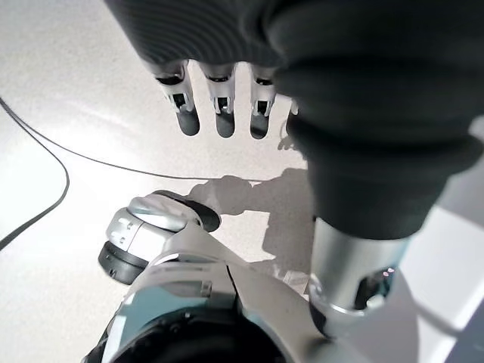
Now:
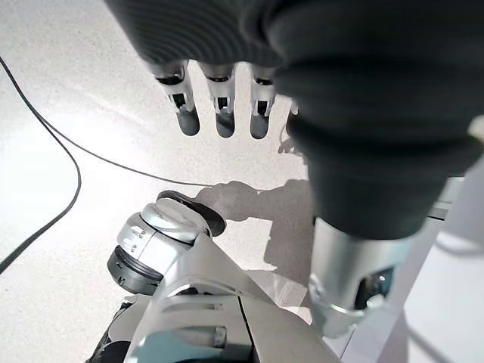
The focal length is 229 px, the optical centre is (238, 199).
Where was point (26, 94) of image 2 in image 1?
[9, 106]
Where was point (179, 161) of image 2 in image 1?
[167, 160]
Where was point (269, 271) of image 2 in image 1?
[269, 262]
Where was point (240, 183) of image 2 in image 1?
[233, 177]
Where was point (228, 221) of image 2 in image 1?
[222, 215]
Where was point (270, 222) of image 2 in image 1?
[266, 214]
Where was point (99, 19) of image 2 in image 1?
[73, 26]
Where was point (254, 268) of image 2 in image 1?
[253, 260]
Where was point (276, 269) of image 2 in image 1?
[275, 259]
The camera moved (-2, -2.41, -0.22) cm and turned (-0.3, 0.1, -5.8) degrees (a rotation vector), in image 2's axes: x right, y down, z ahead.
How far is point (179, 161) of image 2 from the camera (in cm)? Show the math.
Same point in image 1: (167, 160)
Lens distortion: small
With the camera's turn undone = (167, 160) rotated by (0.3, -0.1, 5.8) degrees = (171, 152)
Parallax in y = 152 - 161 = -9 px, too small to triangulate
Estimated depth ≈ 62.4 cm
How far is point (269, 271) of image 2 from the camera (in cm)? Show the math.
Same point in image 1: (269, 262)
Lens distortion: small
With the camera's turn undone = (269, 262) rotated by (0.3, -0.1, 5.8) degrees = (262, 263)
Parallax in y = 263 - 271 = -8 px, too small to triangulate
Estimated depth ≈ 70.3 cm
